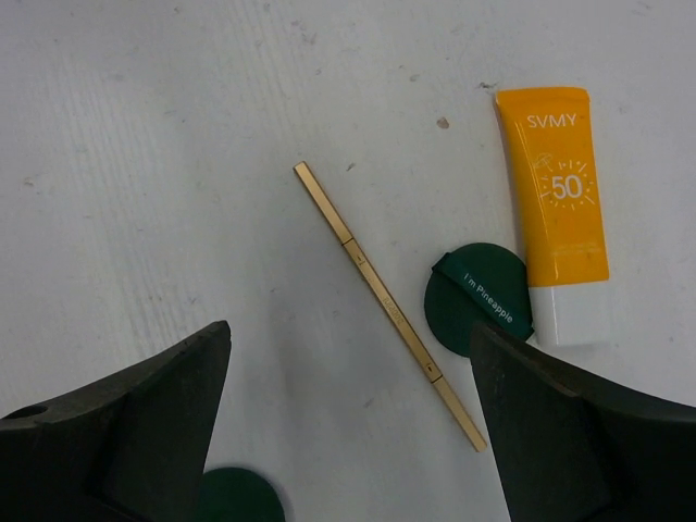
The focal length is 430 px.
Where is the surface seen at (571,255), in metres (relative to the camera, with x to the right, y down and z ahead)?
(0.093, -0.004, 0.181)

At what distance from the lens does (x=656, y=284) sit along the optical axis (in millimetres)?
204

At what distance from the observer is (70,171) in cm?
17.9

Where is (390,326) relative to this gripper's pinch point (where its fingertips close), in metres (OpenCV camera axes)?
(0.019, 0.005, 0.045)

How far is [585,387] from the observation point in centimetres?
8.5

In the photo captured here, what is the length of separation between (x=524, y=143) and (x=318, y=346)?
0.127m

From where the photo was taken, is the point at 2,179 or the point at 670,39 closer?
the point at 2,179

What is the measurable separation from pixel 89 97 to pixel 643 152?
0.252 m

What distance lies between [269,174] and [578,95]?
14.3cm

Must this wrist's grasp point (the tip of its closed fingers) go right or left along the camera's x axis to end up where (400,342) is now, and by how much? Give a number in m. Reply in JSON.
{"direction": "right", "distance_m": 0.023}

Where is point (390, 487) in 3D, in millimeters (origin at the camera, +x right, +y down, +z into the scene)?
(17, 103, 195)

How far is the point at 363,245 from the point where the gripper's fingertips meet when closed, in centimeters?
5.3

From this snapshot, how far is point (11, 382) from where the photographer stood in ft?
0.588

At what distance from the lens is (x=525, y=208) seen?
0.614 ft

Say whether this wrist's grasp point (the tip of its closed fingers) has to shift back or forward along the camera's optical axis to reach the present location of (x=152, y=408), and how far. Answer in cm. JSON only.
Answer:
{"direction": "back", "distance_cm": 5.8}

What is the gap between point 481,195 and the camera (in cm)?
19.5

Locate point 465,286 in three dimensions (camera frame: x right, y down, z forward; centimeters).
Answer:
(4.9, 1.0, 18.6)

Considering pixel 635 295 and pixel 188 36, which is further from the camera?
pixel 635 295

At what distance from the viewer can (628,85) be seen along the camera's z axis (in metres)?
0.200

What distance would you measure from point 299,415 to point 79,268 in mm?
114

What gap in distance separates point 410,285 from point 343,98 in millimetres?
88

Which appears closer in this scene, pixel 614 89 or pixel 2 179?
pixel 2 179

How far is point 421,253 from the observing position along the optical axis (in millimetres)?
194

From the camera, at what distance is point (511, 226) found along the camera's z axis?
0.197m

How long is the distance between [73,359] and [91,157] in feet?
0.285
